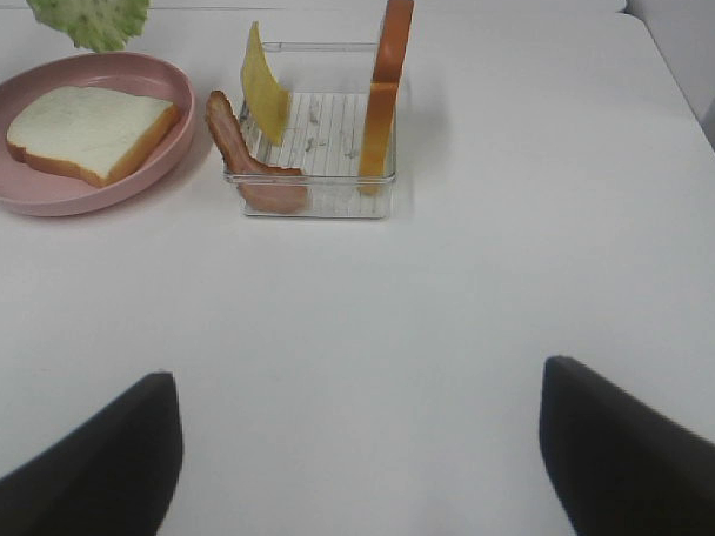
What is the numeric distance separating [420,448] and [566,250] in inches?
7.72

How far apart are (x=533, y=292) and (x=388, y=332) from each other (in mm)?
111

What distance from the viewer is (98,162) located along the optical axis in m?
0.478

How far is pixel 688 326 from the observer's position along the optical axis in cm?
41.1

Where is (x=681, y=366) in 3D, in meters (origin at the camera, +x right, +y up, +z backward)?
(0.212, -0.064, -0.393)

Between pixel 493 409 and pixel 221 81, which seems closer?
pixel 493 409

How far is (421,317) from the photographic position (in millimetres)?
416

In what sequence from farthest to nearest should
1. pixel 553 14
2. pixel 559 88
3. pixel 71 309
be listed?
1. pixel 553 14
2. pixel 559 88
3. pixel 71 309

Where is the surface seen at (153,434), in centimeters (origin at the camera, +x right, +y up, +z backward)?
(-3.5, -2.9, -10.3)

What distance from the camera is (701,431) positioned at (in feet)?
1.198

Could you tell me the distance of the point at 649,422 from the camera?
0.295ft

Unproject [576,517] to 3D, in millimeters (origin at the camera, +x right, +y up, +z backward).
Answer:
(39, -44, -107)

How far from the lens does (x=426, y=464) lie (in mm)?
353

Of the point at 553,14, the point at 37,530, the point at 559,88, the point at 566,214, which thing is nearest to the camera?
the point at 37,530

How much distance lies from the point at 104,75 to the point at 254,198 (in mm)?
247

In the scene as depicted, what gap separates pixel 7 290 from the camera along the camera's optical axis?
433mm

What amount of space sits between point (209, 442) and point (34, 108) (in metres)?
0.360

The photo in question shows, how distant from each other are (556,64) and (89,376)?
0.517m

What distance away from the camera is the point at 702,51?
1.750 ft

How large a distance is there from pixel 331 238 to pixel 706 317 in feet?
0.896

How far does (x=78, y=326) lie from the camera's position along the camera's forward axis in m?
0.414

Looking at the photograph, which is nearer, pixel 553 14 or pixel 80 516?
pixel 80 516

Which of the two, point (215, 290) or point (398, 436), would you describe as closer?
point (398, 436)
